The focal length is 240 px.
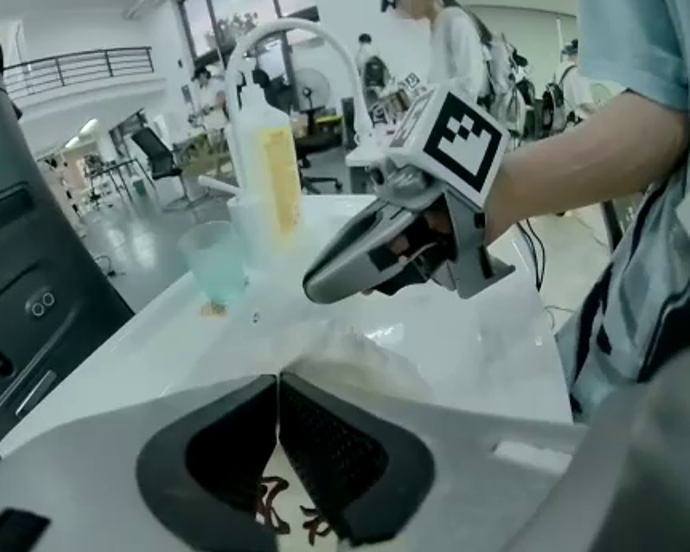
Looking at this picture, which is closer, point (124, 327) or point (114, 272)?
point (124, 327)

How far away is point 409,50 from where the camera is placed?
2807 mm

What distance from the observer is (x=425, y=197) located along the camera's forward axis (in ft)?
0.544

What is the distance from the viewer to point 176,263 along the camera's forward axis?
1.503 metres

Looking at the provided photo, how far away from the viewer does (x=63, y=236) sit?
0.237m

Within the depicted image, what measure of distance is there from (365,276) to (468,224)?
8.2cm

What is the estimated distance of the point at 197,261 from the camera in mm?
245

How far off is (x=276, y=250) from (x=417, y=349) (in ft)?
0.844

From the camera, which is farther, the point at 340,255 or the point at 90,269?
the point at 90,269

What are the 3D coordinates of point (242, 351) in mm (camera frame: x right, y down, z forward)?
(-114, 90, 258)

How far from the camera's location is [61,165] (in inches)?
86.27

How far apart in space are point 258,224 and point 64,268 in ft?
1.186

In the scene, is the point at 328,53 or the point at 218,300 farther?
the point at 328,53

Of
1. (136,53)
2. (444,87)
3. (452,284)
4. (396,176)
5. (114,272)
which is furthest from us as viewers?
(136,53)

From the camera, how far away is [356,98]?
333 mm

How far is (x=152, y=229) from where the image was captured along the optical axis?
195.0cm

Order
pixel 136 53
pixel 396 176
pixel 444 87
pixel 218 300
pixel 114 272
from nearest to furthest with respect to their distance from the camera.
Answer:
pixel 444 87
pixel 396 176
pixel 218 300
pixel 114 272
pixel 136 53

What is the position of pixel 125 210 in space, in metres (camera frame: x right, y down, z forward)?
(-3.118, -0.923, 2.484)

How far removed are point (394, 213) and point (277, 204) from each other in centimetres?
24.2

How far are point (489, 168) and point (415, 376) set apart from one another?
0.191 meters

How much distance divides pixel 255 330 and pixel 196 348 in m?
0.076

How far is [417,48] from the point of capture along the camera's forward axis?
9.070 feet

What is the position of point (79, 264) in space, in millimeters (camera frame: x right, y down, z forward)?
(-477, -8, 274)
